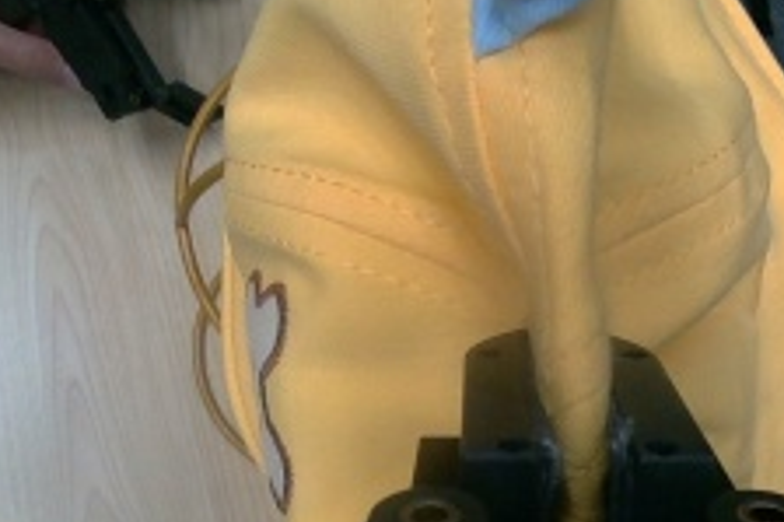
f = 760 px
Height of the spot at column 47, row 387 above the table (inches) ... 0.0
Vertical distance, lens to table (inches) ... 17.1
